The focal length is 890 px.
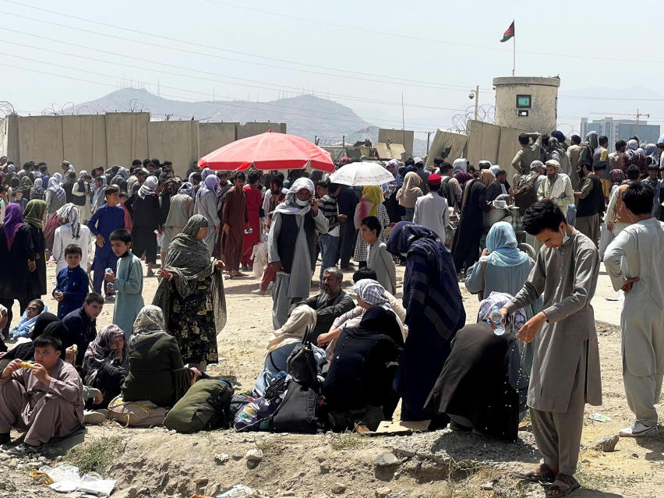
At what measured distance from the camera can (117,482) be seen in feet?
19.9

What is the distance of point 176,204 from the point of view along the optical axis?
12553 millimetres

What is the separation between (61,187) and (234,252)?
623 cm

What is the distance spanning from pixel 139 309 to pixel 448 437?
3574 millimetres

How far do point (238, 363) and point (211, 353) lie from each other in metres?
0.70

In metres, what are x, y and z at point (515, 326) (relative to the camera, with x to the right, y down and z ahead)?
(1.14, 0.48, 5.49)

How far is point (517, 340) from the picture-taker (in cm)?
525

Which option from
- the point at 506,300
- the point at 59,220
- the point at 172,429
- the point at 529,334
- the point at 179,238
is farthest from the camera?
the point at 59,220

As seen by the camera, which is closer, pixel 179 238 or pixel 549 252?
pixel 549 252

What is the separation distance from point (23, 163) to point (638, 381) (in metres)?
21.5

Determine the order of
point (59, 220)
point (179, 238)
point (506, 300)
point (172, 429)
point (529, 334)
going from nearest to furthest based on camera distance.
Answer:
point (529, 334) < point (506, 300) < point (172, 429) < point (179, 238) < point (59, 220)

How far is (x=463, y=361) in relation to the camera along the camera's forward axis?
17.0ft

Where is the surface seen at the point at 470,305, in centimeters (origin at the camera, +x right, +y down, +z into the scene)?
(167, 69, 1071)

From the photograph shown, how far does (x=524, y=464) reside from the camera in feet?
16.0

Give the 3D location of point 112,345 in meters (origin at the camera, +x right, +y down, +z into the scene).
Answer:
(-1.75, 0.77, 7.11)

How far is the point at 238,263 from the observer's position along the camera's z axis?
1289 cm

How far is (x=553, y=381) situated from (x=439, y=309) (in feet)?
5.52

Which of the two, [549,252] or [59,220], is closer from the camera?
[549,252]

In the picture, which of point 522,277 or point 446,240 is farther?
point 446,240

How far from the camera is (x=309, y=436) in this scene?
589cm

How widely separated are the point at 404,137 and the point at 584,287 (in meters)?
22.0

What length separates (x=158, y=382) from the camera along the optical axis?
669cm

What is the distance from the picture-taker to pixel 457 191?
13.2 meters
